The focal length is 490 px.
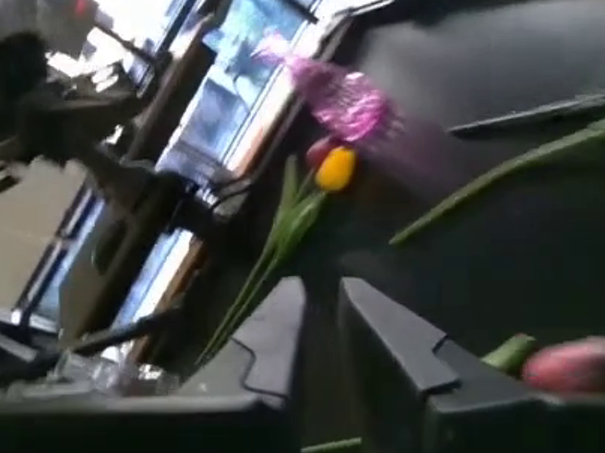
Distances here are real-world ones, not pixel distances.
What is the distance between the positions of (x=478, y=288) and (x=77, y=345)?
0.553 meters

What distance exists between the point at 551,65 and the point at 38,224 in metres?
3.213

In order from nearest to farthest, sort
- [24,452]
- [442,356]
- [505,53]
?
[24,452]
[442,356]
[505,53]

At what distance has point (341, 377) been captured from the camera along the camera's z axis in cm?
39.2

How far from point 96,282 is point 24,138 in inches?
27.67

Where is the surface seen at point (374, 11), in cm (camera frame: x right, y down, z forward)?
(9.6, -28.8, 64.7)

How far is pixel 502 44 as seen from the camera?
16.72 inches

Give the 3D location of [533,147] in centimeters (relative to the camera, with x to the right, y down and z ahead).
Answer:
(16.1, -5.5, 34.4)

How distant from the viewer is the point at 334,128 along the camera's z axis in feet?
1.825

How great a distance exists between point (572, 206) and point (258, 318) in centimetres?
27.6

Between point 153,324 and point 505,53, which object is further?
point 153,324

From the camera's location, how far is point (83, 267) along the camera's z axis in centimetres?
124.8

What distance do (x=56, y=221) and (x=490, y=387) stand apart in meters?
3.372

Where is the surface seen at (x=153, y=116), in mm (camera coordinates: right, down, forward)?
(-315, -234, 1013)

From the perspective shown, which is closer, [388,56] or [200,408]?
[200,408]

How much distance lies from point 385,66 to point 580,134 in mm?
311

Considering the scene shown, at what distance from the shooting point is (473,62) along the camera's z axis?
44.6cm

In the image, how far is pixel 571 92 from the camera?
0.338 metres

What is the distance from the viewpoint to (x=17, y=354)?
2.334m

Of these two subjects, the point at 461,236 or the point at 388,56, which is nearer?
the point at 461,236

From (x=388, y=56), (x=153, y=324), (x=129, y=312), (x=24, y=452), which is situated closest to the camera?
(x=24, y=452)

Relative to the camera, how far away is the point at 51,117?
40.4cm

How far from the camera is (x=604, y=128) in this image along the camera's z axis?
29.4 cm
